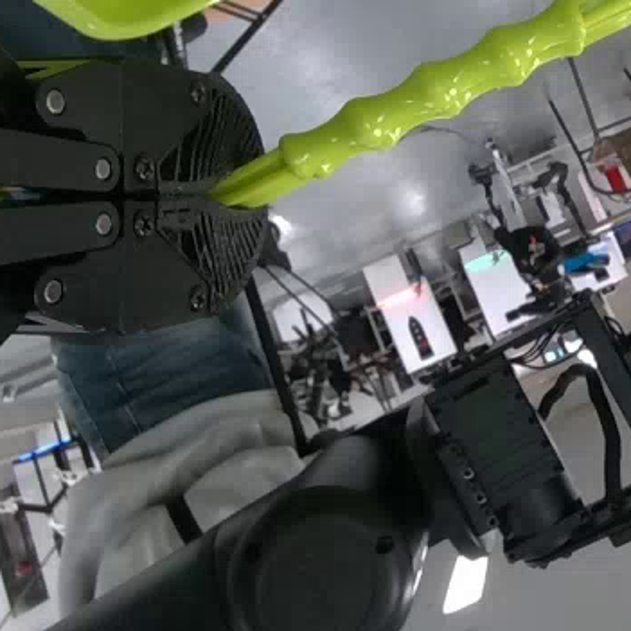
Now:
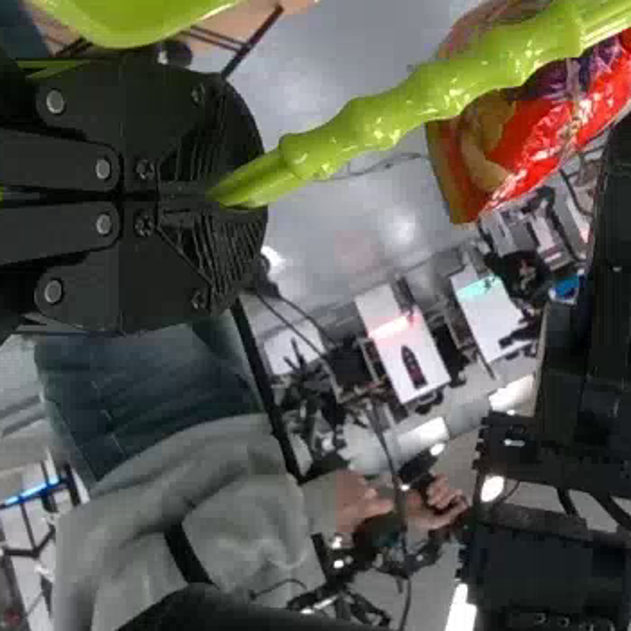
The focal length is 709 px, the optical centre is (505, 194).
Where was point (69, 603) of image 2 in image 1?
[75, 570]
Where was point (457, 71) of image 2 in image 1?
moved
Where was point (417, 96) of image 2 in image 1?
moved
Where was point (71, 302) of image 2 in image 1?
on the gripper
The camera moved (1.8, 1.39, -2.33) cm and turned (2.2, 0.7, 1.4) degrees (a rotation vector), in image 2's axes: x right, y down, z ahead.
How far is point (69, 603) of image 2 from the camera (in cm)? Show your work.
Match in image 1: (75, 570)
Lens distortion: too large to triangulate
Estimated depth: about 96.4 cm
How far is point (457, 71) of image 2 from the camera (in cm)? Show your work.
Match in image 1: it moved, so can't triangulate
Estimated depth: about 16.9 cm
